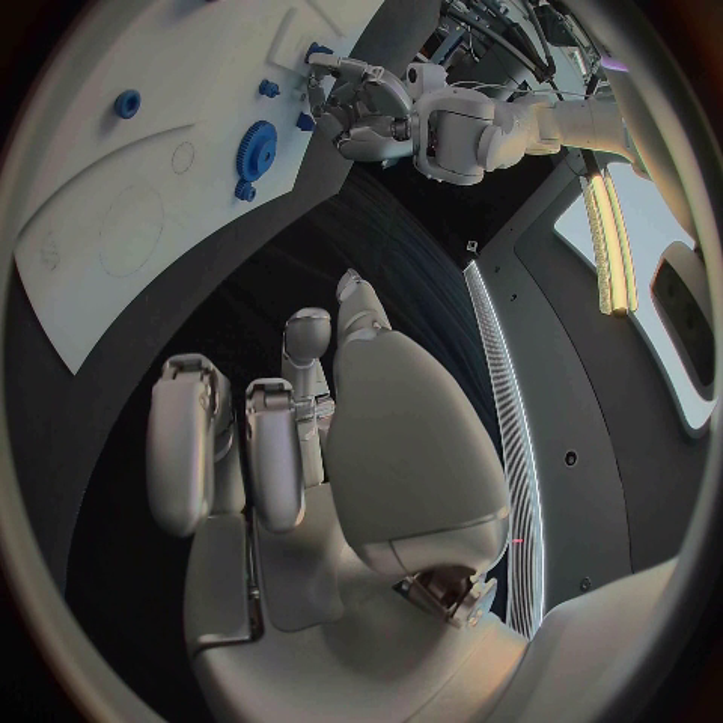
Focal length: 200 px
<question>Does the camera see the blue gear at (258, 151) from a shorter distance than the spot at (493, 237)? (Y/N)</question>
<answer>Y</answer>
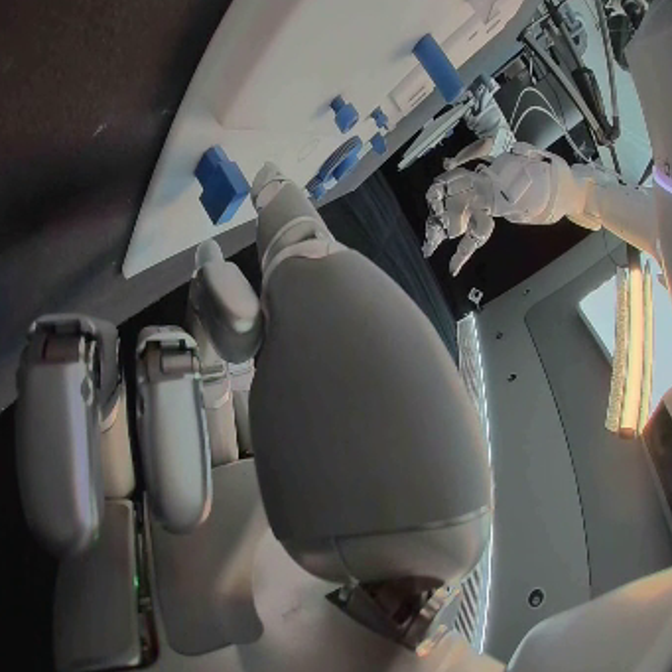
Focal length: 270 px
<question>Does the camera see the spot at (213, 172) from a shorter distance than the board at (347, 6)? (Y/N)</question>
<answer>N</answer>
